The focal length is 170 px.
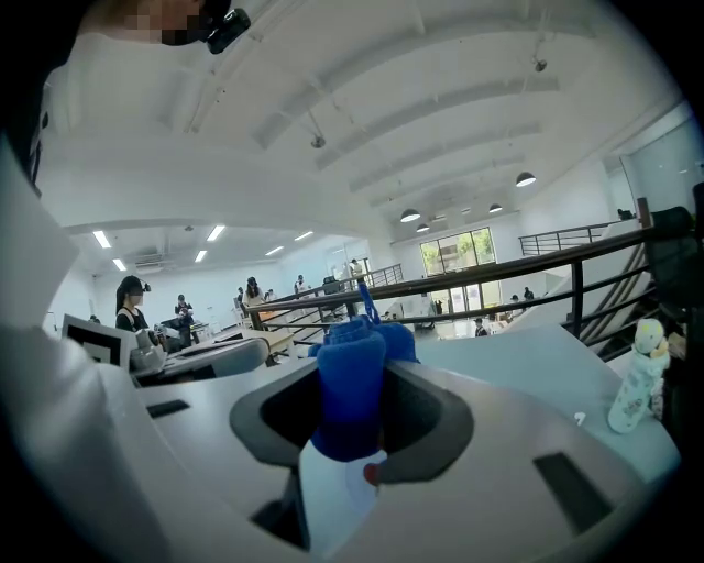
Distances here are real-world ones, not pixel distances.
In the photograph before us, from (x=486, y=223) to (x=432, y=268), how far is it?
9.816 ft

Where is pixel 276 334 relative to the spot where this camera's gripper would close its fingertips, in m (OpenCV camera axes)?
(-0.703, 0.508, 1.316)

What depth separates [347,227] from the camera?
4.580 meters

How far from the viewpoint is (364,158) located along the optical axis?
3628 mm

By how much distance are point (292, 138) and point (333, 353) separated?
3.582 metres

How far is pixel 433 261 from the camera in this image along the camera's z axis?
669.7cm

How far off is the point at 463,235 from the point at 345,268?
5083 millimetres

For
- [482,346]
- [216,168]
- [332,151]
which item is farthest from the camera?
[332,151]

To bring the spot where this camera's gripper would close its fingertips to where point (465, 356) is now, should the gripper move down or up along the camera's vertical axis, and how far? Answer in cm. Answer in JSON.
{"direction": "down", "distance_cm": 25.4}

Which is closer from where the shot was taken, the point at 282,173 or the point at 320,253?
the point at 282,173

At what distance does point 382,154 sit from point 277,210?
292.0 cm

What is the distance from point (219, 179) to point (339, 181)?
3.331 metres

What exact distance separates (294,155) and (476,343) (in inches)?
156.01

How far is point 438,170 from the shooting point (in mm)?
4284

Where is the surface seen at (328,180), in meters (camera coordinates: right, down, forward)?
(-0.645, -2.516, 4.056)

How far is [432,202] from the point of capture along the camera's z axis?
233.15 inches

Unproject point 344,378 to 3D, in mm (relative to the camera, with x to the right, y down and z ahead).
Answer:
(-4, 54, 77)

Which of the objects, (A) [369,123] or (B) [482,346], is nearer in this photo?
(B) [482,346]

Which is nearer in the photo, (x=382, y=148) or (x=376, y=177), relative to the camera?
(x=382, y=148)

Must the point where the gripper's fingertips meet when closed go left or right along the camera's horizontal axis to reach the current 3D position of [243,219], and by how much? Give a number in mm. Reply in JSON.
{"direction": "left", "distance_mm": 1533}

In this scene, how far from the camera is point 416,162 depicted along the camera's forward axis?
3.795 meters

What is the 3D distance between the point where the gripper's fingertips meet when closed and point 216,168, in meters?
2.922

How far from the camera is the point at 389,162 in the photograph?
153.79 inches

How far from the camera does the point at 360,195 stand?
17.285ft

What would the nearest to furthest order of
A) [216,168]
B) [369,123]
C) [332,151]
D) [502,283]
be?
[216,168], [369,123], [332,151], [502,283]

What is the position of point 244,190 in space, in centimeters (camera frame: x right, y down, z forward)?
(-162.7, -127.3, 208.5)

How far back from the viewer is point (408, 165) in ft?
12.855
